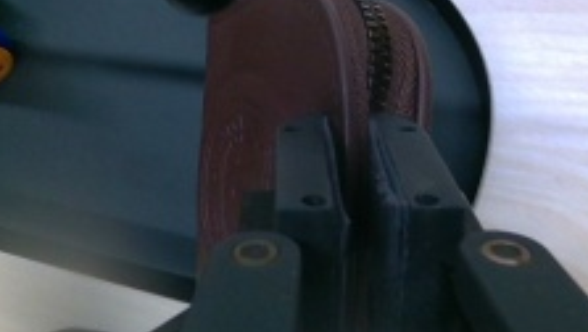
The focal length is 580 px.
Operator: the camera and the brown zippered pouch at x=304, y=88 less than 6.1 centimetres apart? Write 1 for yes and 0 for no.
Robot: 0
Operator: Depth-wise, how much farther is point x=61, y=169 than point x=552, y=85 (centimetres)? Round it. Don't use digits.
Robot: five centimetres
Operator: How far from the camera would you say point x=399, y=1 is (centimetres)? Round it. Don't use digits.
Robot: twenty-three centimetres
Operator: How much is the distance from point x=552, y=85 to the brown zippered pouch at x=304, y=88 (centimetres)? Round it. Don't use digits.
Robot: fifteen centimetres
Operator: Tell me the distance from the viewpoint to point x=6, y=275. I need it in centimetres. Round it. Don't use digits.
Robot: twenty-eight centimetres
Operator: How far back from the lens is point x=101, y=246 (centimetres)? Round it. Don't use digits.
Robot: twenty-seven centimetres
Operator: Which is closer to where the photo was taken from, point x=19, y=146 or point x=526, y=80?
Robot: point x=526, y=80
